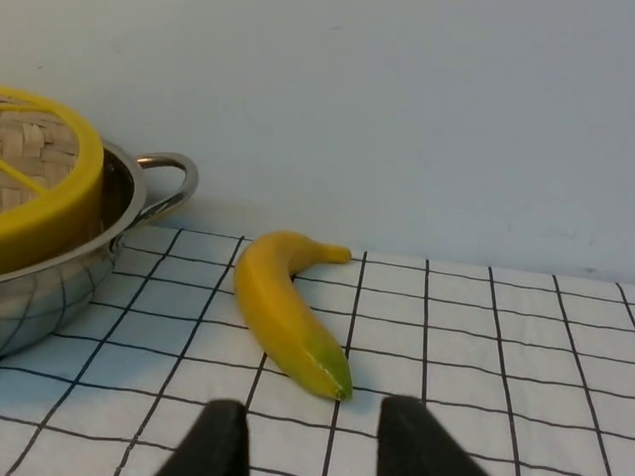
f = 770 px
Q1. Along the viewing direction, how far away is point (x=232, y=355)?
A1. 458 millimetres.

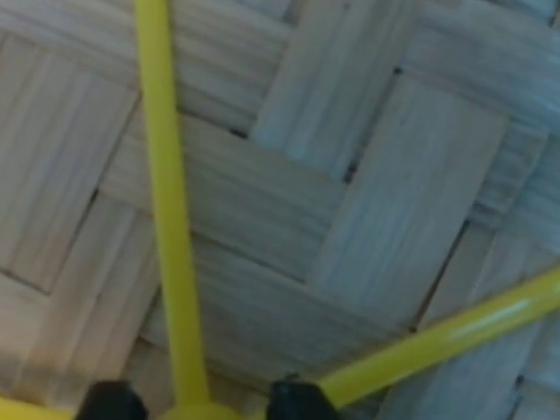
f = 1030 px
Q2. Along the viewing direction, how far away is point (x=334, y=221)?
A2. 131 millimetres.

